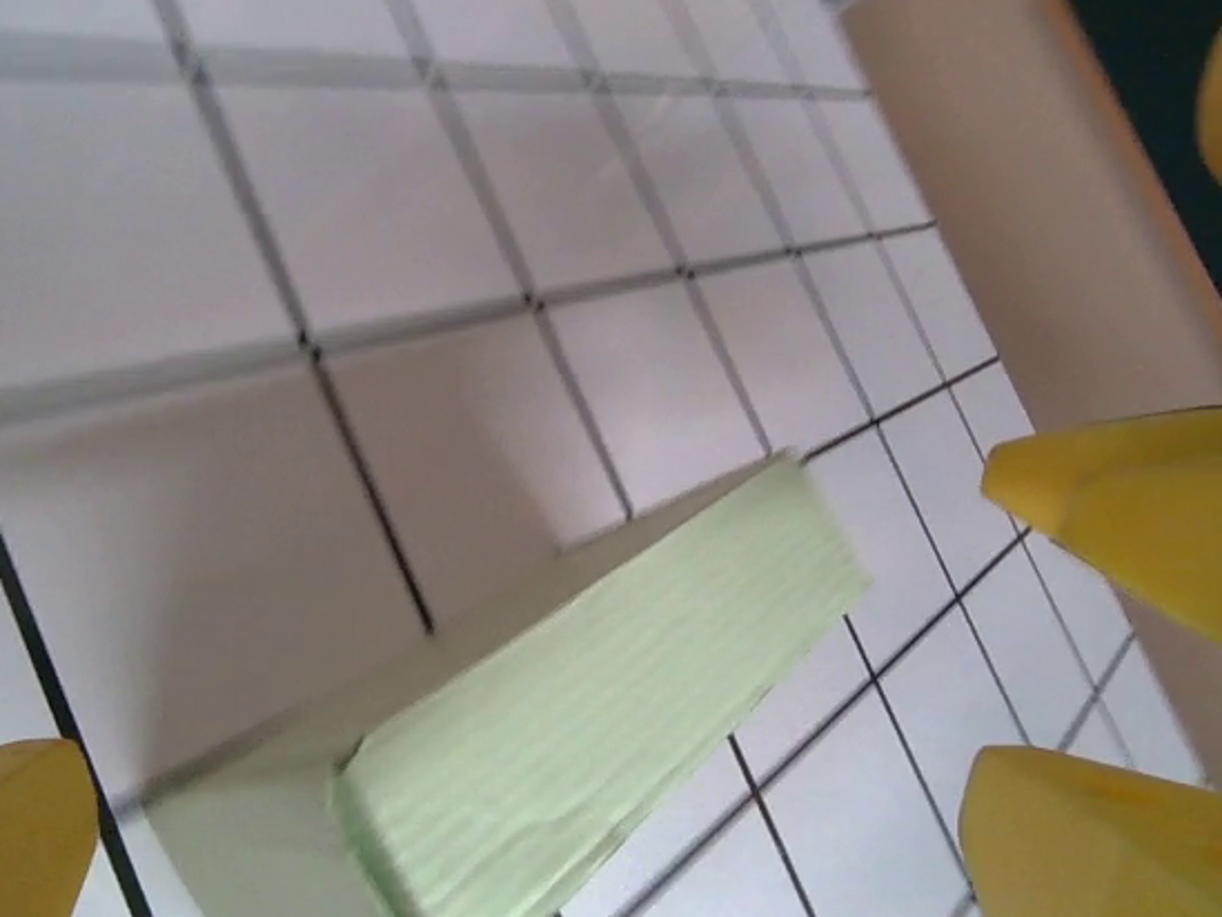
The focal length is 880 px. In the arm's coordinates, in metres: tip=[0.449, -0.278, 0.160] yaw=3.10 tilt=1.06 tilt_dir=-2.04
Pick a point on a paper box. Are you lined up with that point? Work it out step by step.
Paper box: pixel (388, 846)
Where the gripper would land if it went straight down: (309, 821)
Gap right in the picture ~ 0.010 m
Gap up in the picture ~ -0.004 m
Picture right, in the arm's axes = (cos(yaw), sin(yaw)) = (cos(3.10), sin(3.10)) = (-0.999, 0.042)
Picture up, in the arm's axes = (-sin(yaw), cos(yaw)) = (-0.042, -0.999)
Move = gap right * picture right + gap up * picture up = 0.010 * (-0.999, 0.042) + (-0.004) * (-0.042, -0.999) = (-0.010, 0.004) m
Goal = tip + move = (0.449, -0.278) + (-0.010, 0.004) = (0.439, -0.274) m
Length of the move = sqrt((-0.010)**2 + 0.004**2) = 0.011 m
Lined up (within 0.02 m)? 0.011 < 0.02, so yes
